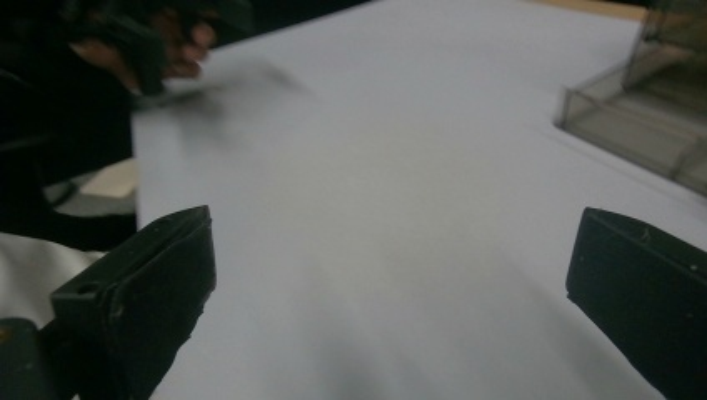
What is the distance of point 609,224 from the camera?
0.076m

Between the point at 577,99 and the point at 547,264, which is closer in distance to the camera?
the point at 547,264

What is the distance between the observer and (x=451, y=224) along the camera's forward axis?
0.208 metres

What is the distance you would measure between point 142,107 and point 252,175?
0.755 ft

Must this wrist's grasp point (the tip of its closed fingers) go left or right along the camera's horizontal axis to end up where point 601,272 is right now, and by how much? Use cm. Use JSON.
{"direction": "right", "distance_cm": 4.5}

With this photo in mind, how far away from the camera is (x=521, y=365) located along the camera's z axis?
14.6cm

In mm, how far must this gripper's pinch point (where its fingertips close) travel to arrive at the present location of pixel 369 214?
112

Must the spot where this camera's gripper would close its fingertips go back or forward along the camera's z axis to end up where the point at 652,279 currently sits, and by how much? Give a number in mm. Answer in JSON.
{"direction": "back", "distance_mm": 45}

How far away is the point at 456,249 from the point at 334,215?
0.077m

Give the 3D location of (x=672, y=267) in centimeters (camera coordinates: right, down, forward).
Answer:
(5.6, 1.2, 6.3)

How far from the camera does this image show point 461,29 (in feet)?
1.437

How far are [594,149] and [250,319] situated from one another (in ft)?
0.778

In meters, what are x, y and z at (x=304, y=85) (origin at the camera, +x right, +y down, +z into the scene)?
(-0.051, -0.120, 0.381)

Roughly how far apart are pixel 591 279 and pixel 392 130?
224mm

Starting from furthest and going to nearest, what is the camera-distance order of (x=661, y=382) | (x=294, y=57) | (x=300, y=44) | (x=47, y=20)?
(x=300, y=44) → (x=294, y=57) → (x=47, y=20) → (x=661, y=382)

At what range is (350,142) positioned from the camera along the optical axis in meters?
0.287

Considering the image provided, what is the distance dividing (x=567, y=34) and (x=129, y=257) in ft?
1.479

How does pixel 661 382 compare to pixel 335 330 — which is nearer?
pixel 661 382

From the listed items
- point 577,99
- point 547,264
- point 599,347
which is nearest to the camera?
point 599,347

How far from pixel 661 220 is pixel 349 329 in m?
0.171

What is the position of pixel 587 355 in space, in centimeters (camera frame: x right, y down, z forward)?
(9.4, 6.3, 14.5)

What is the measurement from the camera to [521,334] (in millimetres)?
155

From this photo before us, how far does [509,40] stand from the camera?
1.278 feet

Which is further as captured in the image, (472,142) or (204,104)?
(204,104)

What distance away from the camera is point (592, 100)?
226mm

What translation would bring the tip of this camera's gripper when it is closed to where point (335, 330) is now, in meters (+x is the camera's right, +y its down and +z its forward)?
(-0.017, 0.055, 0.058)

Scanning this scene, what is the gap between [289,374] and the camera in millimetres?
158
